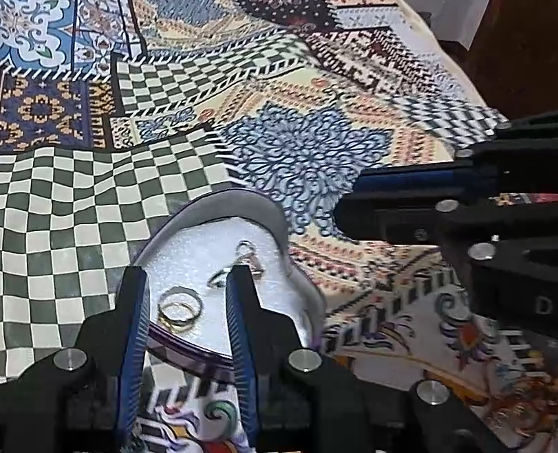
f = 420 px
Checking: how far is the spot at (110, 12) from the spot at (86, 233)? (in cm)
The estimated distance from the spot at (86, 233) to the spot at (110, 12) is 35.4cm.
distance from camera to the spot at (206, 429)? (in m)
In camera coordinates, the spot at (206, 429) has a depth of 0.188m.
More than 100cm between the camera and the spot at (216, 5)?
no
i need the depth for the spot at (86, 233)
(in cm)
The depth of the spot at (86, 233) is 22.7cm.
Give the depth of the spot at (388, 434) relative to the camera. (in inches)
Measured from the camera, the spot at (388, 434) is 2.9in away.
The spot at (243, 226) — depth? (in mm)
In camera coordinates, the spot at (243, 226) has a depth of 234mm.
